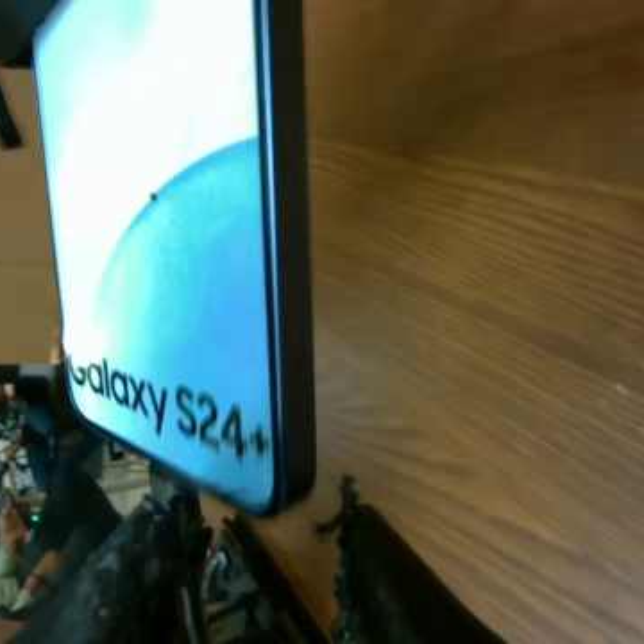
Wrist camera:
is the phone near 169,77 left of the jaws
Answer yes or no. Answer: yes
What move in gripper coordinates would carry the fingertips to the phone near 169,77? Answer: 1.5 centimeters left, 6.8 centimeters up, 2.3 centimeters forward
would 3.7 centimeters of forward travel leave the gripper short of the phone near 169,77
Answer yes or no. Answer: no
